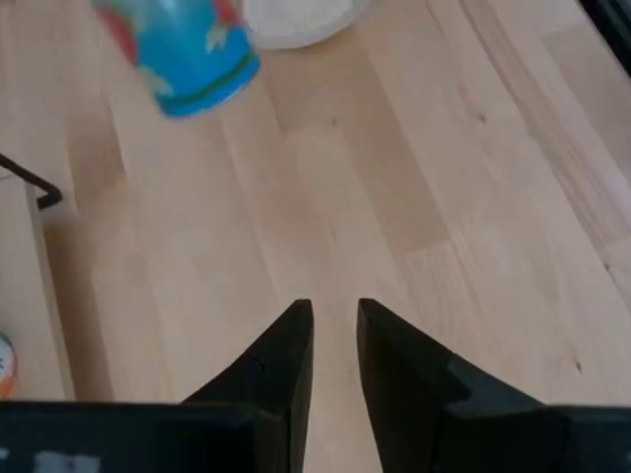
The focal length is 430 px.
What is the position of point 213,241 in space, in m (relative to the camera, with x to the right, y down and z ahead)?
(-0.082, 0.004, 0.339)

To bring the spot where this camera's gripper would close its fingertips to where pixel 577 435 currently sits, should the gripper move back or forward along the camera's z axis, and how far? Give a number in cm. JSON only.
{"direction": "back", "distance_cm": 7.3}

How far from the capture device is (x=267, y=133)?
363mm

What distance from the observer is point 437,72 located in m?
0.37

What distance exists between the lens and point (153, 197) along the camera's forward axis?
0.35 meters

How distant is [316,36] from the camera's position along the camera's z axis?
14.05 inches

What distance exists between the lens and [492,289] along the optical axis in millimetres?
317

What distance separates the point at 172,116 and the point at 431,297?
0.22 m

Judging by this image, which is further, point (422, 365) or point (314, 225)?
point (314, 225)

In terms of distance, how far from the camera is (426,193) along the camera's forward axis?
34.0 cm

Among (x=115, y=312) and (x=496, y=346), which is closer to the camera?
(x=496, y=346)

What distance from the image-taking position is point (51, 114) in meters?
0.38

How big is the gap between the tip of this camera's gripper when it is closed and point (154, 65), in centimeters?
17.3

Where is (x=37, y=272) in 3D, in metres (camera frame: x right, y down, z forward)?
(-0.200, 0.026, 0.293)

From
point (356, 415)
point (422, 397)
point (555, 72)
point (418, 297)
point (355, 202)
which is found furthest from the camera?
point (555, 72)

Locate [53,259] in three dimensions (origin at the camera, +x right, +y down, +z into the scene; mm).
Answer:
(-219, 19, 342)

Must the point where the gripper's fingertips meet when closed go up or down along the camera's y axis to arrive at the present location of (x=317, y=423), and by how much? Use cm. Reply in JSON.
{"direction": "down", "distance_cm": 11.2}

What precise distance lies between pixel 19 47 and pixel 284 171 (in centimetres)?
30.6

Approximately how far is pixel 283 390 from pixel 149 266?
0.999 feet

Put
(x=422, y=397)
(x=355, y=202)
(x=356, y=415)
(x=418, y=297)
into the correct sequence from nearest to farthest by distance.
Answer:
(x=422, y=397) < (x=356, y=415) < (x=418, y=297) < (x=355, y=202)

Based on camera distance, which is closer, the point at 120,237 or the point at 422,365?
the point at 422,365

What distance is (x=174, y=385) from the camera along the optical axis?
0.31 m

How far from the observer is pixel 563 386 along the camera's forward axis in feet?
0.97

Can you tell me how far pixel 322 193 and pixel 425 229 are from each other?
0.277ft

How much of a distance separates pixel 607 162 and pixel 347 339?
0.24 meters

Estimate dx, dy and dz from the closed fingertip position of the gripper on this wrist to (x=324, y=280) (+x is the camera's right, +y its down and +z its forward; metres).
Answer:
(0.002, 0.013, 0.216)

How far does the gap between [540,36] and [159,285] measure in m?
0.38
